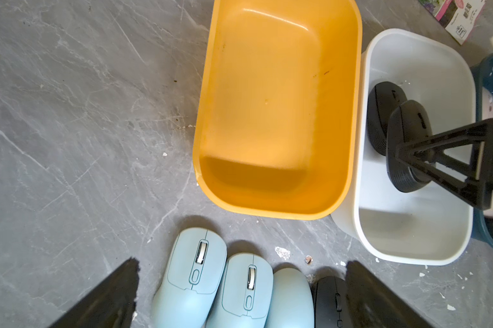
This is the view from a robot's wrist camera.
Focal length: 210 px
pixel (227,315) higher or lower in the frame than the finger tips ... lower
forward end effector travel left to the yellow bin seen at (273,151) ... 17.9 centimeters
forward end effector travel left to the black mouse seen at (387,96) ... 22.0 centimeters
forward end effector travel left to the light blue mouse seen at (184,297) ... 6.1 centimeters
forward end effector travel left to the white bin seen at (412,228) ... 15.4 centimeters
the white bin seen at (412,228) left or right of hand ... right
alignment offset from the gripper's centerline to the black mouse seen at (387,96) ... 19.6 centimeters to the right, 2.1 centimeters up
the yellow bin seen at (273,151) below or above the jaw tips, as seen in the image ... above
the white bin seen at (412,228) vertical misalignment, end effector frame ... 13.2 centimeters down
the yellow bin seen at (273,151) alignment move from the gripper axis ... 4.5 centimeters to the right, 3.4 centimeters down
